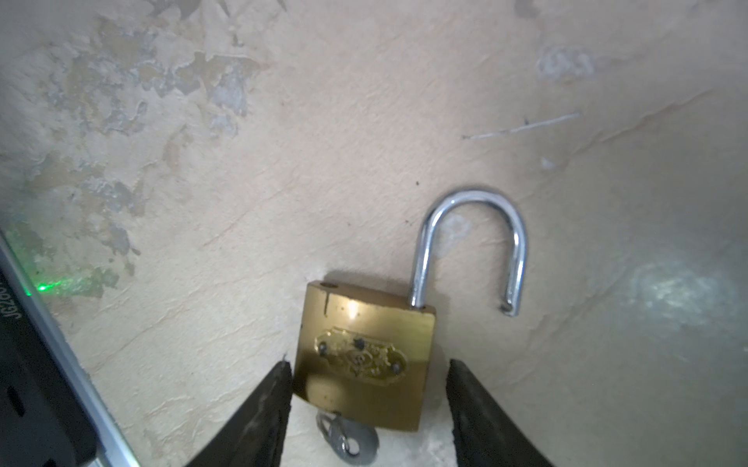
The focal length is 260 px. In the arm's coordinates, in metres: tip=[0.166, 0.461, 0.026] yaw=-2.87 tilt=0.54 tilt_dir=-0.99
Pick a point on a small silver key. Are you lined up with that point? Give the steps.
Small silver key: pixel (348, 439)
Spot straight below the gripper: (367, 380)
Gap right in the image ≈ -0.008 m
Gap up in the image ≈ -0.024 m
Image right, in the arm's axes = (cos(yaw), sin(yaw)) = (cos(-2.87), sin(-2.87)) = (-0.963, -0.268)
Image up, in the arm's axes = (-sin(yaw), cos(yaw)) = (0.268, -0.963)
Move = gap right × image right + gap up × image up = -0.008 × (-0.963, -0.268) + (-0.024) × (0.268, -0.963) = (0.001, 0.025) m
Goal = tip + move = (0.166, 0.461) + (0.001, 0.025) = (0.167, 0.486) m
Length of the move = √(0.001² + 0.025²) = 0.025 m
Lined up (within 0.02 m)? 0.025 ≥ 0.02, so no
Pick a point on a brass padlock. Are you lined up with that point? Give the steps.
Brass padlock: pixel (364, 351)
Spot straight below the gripper: (367, 380)
Gap right in the image ≈ 0.001 m
Gap up in the image ≈ 0.011 m
Image right, in the arm's axes = (cos(yaw), sin(yaw)) = (cos(-2.87), sin(-2.87)) = (-0.963, -0.268)
Image up, in the arm's axes = (-sin(yaw), cos(yaw)) = (0.268, -0.963)
Move = gap right × image right + gap up × image up = 0.001 × (-0.963, -0.268) + 0.011 × (0.268, -0.963) = (0.002, -0.011) m
Goal = tip + move = (0.166, 0.461) + (0.002, -0.011) = (0.168, 0.450) m
Length of the move = √(0.002² + (-0.011)²) = 0.011 m
Lined up (within 0.02 m)? 0.011 < 0.02, so yes
